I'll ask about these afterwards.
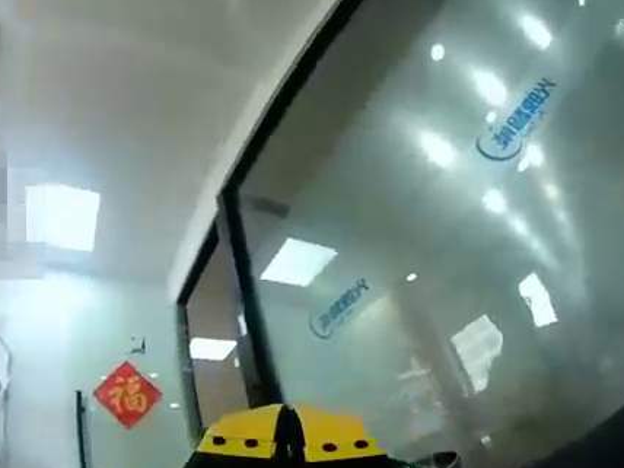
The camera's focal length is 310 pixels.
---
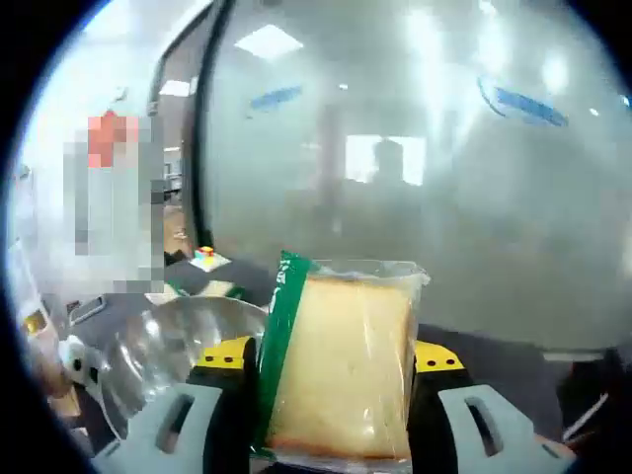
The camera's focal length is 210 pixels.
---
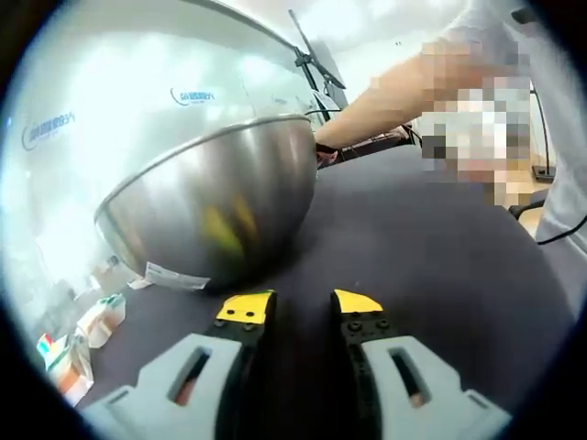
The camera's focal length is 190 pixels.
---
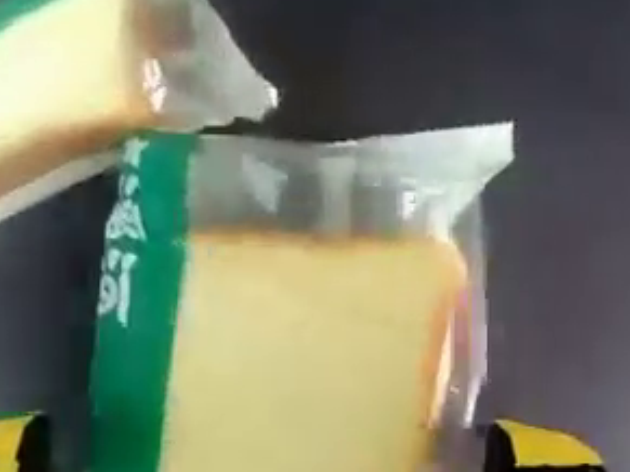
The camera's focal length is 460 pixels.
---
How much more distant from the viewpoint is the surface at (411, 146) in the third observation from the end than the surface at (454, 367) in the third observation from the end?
around 11.6 inches
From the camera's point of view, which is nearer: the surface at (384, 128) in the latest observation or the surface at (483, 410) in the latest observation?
the surface at (483, 410) in the latest observation
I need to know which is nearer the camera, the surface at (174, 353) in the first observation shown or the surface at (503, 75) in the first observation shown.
the surface at (503, 75) in the first observation shown
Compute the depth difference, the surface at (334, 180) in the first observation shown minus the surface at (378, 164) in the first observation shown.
around 5.4 inches
